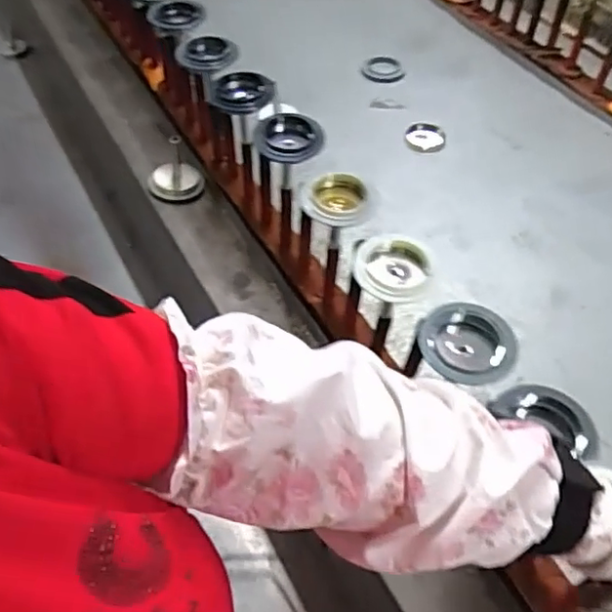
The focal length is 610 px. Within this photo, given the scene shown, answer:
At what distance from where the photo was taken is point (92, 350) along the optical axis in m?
0.278

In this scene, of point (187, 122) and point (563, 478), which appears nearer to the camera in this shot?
point (563, 478)

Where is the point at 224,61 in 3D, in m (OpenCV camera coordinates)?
(-0.106, -0.316, 0.799)

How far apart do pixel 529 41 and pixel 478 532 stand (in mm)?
1072

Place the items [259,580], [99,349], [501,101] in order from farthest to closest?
[501,101] > [259,580] > [99,349]

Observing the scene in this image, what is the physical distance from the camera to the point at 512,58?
1157 mm

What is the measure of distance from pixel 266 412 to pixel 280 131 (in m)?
0.490

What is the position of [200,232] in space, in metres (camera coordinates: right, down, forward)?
(-0.153, -0.106, 0.891)

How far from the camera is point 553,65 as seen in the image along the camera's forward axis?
3.642ft

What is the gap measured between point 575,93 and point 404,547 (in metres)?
0.977

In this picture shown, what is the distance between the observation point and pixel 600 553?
341 mm

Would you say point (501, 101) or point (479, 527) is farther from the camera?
point (501, 101)

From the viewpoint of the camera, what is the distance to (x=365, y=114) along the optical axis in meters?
1.091

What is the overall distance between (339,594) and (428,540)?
16.57 inches

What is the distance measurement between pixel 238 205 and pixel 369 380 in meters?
0.586

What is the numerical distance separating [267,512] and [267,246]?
54.6 cm

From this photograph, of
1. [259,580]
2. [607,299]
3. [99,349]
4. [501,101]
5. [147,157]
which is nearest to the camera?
[99,349]

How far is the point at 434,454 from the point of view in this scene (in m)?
0.347

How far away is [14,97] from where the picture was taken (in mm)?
1388

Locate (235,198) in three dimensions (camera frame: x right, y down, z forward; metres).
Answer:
(-0.101, -0.154, 0.883)

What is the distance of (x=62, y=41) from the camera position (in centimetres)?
122.6

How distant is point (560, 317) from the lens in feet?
2.582

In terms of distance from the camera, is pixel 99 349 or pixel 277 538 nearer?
pixel 99 349
